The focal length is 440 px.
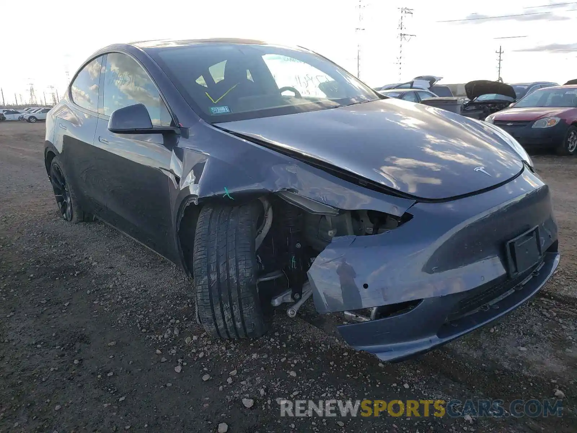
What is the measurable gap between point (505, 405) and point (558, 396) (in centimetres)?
25

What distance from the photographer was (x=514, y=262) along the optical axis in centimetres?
182

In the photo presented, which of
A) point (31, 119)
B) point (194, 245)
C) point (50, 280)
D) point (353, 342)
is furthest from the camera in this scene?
point (31, 119)

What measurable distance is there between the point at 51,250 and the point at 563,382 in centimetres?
393

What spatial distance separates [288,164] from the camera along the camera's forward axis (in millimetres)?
1960

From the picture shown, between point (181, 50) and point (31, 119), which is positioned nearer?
point (181, 50)

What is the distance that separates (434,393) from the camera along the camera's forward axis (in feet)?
6.40

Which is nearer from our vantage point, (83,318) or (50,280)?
(83,318)

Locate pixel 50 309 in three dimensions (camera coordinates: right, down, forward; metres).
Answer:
(-1.59, 0.62, 2.91)

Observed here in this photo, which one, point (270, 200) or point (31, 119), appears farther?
point (31, 119)

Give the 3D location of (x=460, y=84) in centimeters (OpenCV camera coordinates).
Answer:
(1562, -1195, 3966)

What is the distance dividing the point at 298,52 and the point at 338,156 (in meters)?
1.83

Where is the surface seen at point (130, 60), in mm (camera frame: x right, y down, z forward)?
(-1085, -1075, 3000)

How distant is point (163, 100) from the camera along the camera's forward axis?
2.59 meters

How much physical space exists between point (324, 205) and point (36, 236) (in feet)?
11.9

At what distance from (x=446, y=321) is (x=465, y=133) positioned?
115 cm

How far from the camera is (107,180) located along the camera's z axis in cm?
326

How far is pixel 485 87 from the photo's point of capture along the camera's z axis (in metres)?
15.3

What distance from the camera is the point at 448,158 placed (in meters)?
2.03

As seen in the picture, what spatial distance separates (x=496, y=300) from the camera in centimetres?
192

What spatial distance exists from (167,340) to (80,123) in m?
2.18

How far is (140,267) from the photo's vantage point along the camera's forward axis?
3.48 metres

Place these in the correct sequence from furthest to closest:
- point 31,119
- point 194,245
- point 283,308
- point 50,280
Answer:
point 31,119, point 50,280, point 283,308, point 194,245
